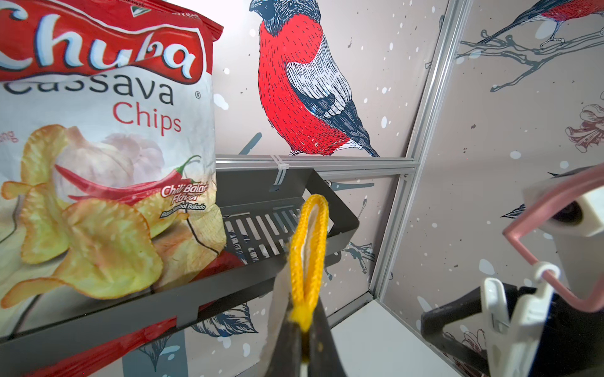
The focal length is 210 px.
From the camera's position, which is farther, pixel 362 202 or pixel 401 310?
pixel 401 310

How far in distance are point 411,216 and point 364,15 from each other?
1.650 feet

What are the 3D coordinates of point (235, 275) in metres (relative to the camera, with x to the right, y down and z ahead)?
(-0.052, 0.068, 0.168)

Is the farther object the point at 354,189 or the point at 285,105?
the point at 354,189

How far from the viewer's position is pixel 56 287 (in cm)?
11.7

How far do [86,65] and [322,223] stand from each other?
17.9 cm

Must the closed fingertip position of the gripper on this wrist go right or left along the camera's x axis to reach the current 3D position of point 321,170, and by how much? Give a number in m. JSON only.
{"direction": "right", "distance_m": 0.035}

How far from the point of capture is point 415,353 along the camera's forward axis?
530 millimetres

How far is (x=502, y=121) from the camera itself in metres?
0.465

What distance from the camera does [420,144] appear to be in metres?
0.581

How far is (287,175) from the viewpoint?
0.314m

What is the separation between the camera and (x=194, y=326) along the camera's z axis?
1.245 feet

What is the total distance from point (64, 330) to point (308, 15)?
40.7 centimetres

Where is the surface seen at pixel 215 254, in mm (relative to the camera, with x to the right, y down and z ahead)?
(-77, 59, 191)

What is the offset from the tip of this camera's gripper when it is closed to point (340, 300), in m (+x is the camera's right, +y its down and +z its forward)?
(0.123, 0.285, 0.557)

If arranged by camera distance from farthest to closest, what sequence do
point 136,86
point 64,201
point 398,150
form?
point 398,150
point 136,86
point 64,201

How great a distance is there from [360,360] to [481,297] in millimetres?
456

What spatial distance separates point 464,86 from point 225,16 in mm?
549

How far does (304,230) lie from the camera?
103 millimetres

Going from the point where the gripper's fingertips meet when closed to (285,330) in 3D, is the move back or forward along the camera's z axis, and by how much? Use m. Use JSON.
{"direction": "back", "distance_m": 0.022}

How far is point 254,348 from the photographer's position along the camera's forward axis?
0.475m

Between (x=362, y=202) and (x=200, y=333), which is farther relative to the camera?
(x=362, y=202)

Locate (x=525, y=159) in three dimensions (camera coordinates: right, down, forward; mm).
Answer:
(468, -49, 441)

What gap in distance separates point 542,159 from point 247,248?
0.584 metres

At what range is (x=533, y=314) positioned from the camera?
0.147 m

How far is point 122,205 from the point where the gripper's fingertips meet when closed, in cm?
12.5

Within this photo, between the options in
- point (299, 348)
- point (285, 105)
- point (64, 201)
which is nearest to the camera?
point (299, 348)
